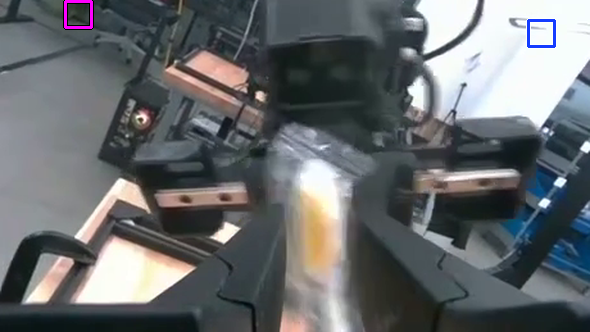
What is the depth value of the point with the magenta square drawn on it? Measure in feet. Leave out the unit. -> 15.0
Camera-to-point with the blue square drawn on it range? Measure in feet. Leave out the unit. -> 14.1
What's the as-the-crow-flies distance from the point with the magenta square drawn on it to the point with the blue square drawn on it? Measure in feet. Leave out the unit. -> 16.6
